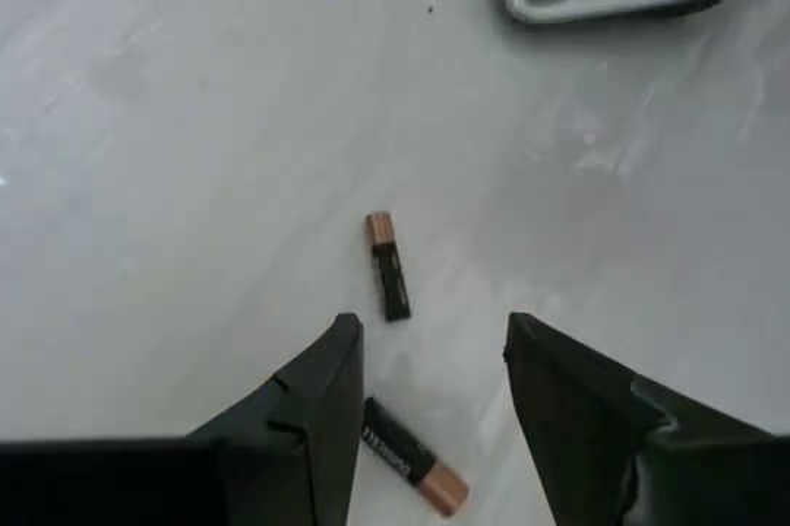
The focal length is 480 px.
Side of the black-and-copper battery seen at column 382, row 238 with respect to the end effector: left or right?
left

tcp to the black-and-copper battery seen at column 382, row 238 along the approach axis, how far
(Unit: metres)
about 0.09 meters

